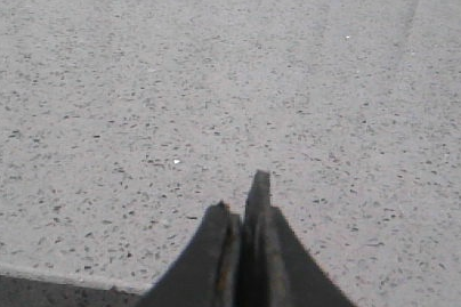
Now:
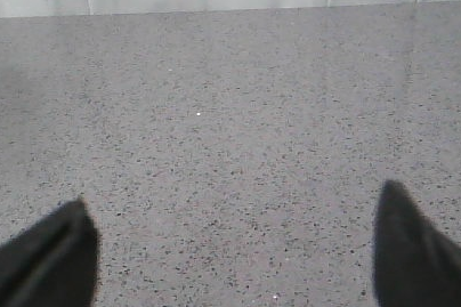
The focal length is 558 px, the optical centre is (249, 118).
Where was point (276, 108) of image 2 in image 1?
out of view
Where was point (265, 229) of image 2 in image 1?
[270, 46]
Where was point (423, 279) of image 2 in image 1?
on the gripper
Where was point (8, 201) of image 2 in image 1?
out of view
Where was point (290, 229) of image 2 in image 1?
[296, 50]
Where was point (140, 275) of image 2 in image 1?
[136, 53]
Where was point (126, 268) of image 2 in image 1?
[121, 47]
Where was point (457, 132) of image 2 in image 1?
out of view
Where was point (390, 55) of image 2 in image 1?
out of view
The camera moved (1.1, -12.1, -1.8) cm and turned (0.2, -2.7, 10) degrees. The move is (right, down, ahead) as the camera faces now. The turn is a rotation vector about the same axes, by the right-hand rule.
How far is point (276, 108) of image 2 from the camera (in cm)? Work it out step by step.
In image 1: out of view, so can't triangulate
Estimated depth ≈ 51.2 cm
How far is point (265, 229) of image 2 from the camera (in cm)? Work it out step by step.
In image 1: (270, 46)
Lens distortion: small
Corrected for the turn = (270, 46) rotated by (-0.2, 2.7, -10) degrees = (284, 43)
Shift in y = 43 − 229 = -186 px
Pixels from centre = 43 − 118 = -75 px
Depth = (focal length × move down − pixels from centre × move ahead) ÷ shift = (558 × (-12.1) − (-75) × (-1.8)) ÷ (-186) = (-6751.8 − 135) ÷ (-186) = -6886.8 ÷ (-186) = 37.0 cm
